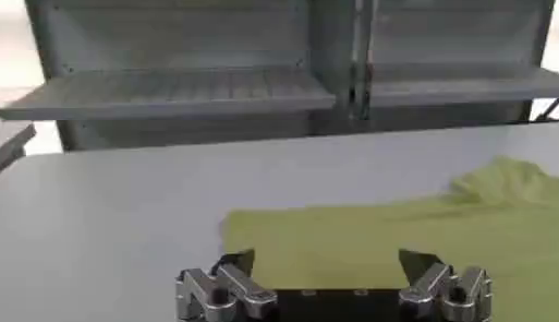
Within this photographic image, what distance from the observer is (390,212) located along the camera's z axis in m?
0.401

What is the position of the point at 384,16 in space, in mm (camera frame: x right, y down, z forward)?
(396, -542, 1338)

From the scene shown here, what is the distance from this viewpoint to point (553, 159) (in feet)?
1.697

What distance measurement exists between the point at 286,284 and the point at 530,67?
5.186 feet

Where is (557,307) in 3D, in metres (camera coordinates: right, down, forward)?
(0.227, 0.119, 0.273)

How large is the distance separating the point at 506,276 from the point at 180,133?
4.050 feet

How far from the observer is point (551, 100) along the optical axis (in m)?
1.559

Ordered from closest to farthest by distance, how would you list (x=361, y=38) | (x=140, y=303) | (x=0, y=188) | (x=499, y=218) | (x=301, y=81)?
(x=140, y=303) → (x=499, y=218) → (x=0, y=188) → (x=361, y=38) → (x=301, y=81)

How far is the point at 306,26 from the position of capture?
1324mm

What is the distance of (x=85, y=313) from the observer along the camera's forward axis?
0.950 ft

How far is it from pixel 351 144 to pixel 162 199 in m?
0.297

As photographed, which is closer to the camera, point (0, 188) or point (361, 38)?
point (0, 188)

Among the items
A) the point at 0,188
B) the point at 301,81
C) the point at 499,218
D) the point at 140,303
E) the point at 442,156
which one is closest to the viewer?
the point at 140,303

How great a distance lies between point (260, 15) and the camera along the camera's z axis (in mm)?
1291

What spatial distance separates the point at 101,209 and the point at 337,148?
33.2cm

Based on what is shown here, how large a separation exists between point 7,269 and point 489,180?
0.542m

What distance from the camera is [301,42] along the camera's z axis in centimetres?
134.3

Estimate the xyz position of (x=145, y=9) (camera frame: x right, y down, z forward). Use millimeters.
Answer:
(-445, -505, 1242)

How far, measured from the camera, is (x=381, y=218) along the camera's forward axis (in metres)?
0.390

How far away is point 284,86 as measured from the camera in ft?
3.764

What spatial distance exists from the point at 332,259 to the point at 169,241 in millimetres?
164

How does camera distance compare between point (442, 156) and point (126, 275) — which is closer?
point (126, 275)

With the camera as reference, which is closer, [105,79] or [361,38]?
[361,38]
